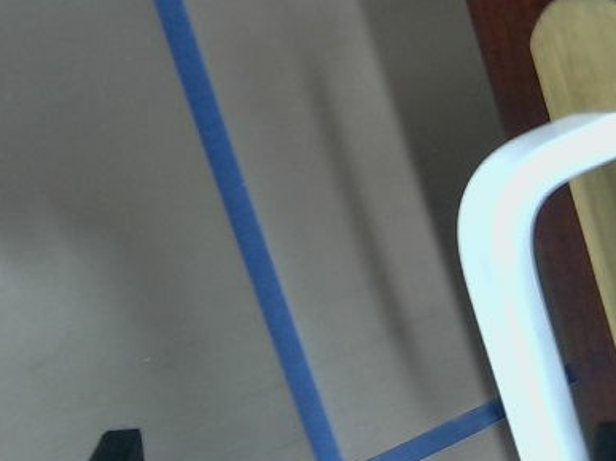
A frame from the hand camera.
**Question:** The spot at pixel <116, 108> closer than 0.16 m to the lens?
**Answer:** nope

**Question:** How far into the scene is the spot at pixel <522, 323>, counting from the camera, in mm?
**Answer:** approx. 136 mm

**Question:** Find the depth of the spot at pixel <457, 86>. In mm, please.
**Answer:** approx. 289 mm

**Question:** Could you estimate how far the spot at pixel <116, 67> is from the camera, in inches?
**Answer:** approx. 9.9 in

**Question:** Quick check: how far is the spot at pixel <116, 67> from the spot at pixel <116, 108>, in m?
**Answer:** approx. 0.014 m

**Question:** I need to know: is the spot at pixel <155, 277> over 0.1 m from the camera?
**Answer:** yep

